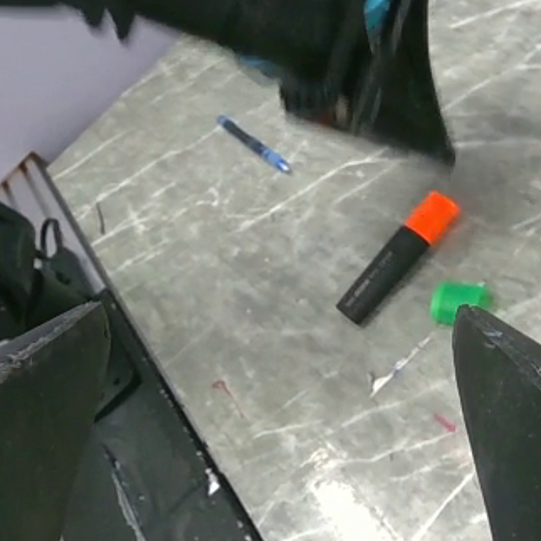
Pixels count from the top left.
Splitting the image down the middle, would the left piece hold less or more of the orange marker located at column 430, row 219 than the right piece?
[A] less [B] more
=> A
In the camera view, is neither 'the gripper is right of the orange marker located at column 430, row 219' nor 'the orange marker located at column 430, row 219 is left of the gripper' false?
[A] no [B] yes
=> A
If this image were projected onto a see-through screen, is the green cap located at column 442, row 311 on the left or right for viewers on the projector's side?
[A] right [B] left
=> A
